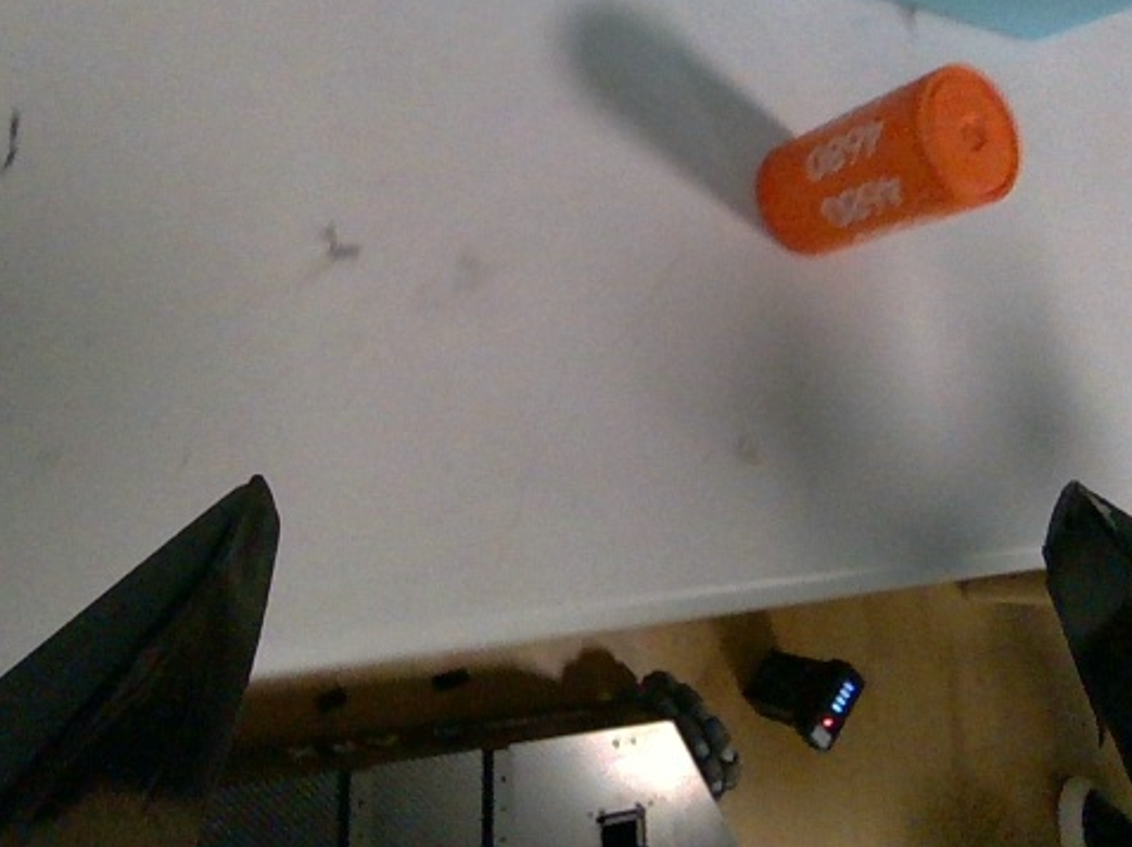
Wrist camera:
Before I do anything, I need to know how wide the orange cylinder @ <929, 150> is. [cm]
Around 4.1 cm
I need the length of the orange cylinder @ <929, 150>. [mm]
Around 89 mm
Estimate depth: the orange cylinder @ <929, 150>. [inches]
Around 11.1 in
